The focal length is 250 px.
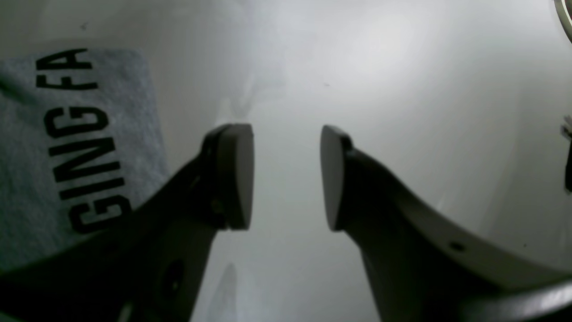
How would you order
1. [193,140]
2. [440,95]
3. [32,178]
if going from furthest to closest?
[440,95], [193,140], [32,178]

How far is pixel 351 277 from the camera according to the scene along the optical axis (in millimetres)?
269

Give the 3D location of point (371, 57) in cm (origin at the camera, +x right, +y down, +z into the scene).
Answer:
(10.0, -12.3, 28.9)

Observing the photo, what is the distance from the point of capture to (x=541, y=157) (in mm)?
370

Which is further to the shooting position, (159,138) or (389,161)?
(389,161)

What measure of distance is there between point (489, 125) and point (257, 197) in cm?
34.1

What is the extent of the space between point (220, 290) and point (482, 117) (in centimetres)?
39.8

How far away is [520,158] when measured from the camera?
35.7cm

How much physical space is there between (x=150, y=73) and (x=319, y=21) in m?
0.18

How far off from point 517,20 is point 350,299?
0.48m

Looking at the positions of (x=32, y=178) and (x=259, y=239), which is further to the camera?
(x=259, y=239)

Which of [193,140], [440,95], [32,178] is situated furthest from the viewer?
[440,95]

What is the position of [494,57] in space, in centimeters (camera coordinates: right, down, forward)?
(30.3, -15.1, 35.2)

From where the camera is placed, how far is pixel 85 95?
177mm

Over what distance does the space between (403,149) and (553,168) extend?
29.0 cm

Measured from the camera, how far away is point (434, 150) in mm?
312

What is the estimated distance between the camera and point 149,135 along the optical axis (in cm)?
19.1

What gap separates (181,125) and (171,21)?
3.83 inches

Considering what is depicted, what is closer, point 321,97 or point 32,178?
point 32,178

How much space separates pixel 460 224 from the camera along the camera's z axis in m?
0.32

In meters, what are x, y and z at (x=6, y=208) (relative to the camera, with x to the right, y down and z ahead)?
(-0.186, 0.031, 0.159)

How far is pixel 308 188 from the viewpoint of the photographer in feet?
0.85

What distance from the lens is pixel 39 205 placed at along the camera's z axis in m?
0.16
